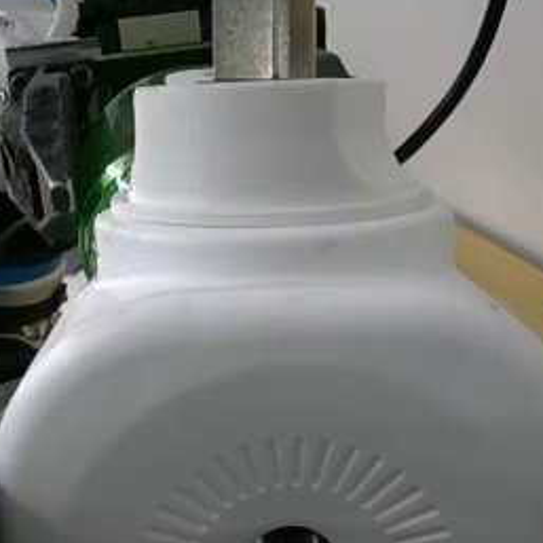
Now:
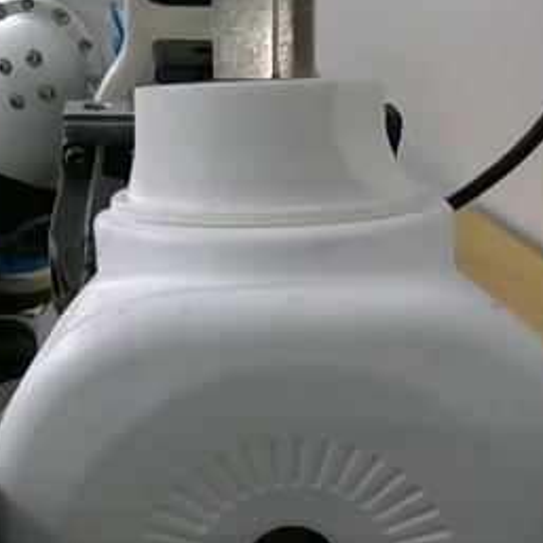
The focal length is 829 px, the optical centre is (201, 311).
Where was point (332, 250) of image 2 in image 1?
moved
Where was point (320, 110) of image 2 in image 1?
moved
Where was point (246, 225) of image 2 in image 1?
moved
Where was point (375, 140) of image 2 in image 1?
on the gripper
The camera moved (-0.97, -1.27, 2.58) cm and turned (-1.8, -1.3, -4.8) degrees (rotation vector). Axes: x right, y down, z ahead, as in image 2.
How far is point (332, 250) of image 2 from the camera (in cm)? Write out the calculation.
Same point in image 1: it moved, so can't triangulate
Estimated depth ≈ 7.4 cm
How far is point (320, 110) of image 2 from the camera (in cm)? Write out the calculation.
Same point in image 1: it moved, so can't triangulate
Estimated depth ≈ 7.3 cm
